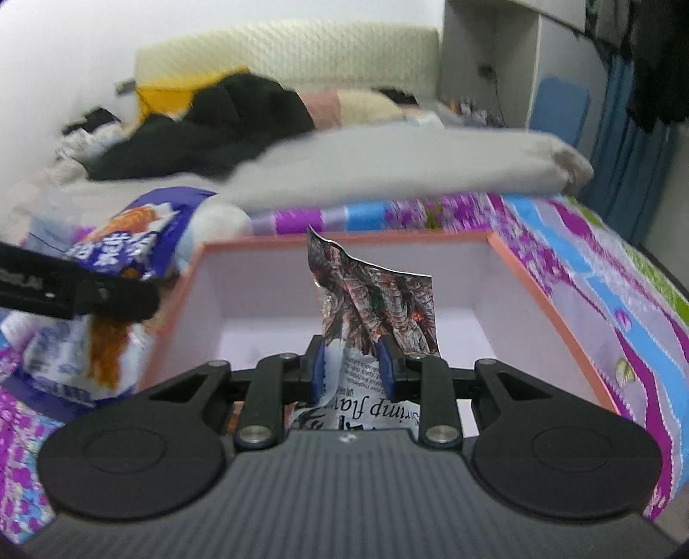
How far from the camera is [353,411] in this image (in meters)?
0.118

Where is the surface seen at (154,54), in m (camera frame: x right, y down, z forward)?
(-1.128, -1.223, 1.288)

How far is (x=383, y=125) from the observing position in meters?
0.972

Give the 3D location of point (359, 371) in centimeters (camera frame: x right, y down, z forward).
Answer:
(0.4, 4.4, 12.9)

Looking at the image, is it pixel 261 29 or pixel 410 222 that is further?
pixel 261 29

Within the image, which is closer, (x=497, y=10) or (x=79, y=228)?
(x=79, y=228)

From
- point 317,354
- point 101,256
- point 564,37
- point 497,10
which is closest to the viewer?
point 317,354

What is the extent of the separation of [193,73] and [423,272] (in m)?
1.781

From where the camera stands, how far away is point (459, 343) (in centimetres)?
36.7

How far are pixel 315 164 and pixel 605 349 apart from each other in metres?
0.640

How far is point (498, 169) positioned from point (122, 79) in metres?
2.127

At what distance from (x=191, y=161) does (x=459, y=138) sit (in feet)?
2.304

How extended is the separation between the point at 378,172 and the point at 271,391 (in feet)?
1.950

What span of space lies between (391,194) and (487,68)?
1779 mm

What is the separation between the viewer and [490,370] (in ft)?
0.271

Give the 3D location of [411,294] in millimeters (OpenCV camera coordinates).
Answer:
(31, 15, 159)

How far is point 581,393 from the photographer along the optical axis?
195 mm

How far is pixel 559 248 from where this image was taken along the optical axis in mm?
537

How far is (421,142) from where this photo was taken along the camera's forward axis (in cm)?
77.7

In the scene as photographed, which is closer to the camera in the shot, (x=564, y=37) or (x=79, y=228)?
(x=79, y=228)

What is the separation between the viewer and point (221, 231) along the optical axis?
1.316 ft

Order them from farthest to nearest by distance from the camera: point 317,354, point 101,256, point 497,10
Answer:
point 497,10 > point 101,256 > point 317,354

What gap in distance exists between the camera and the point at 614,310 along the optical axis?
1.290ft
